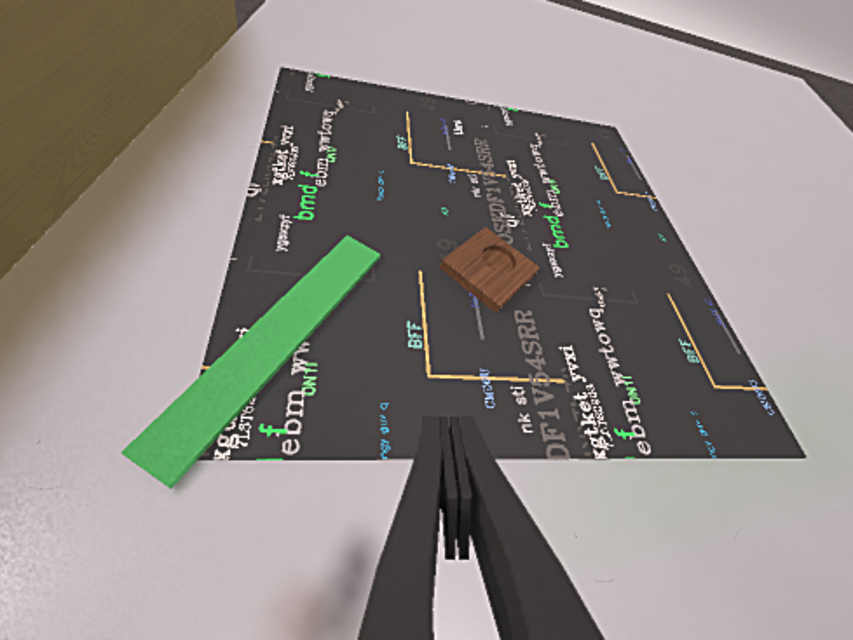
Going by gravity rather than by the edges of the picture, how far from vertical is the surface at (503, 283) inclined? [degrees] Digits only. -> 90
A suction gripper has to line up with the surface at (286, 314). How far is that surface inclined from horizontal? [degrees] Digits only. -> 0
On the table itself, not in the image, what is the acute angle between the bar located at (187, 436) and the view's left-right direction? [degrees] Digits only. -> 62
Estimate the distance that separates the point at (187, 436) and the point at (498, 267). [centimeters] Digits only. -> 24.8
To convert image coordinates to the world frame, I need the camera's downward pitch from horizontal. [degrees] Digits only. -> 54
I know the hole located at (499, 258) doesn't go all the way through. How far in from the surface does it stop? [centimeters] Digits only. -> 0.6
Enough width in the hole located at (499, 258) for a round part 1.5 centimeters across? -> Yes.
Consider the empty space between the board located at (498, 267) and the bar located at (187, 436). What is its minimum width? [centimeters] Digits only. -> 4.9
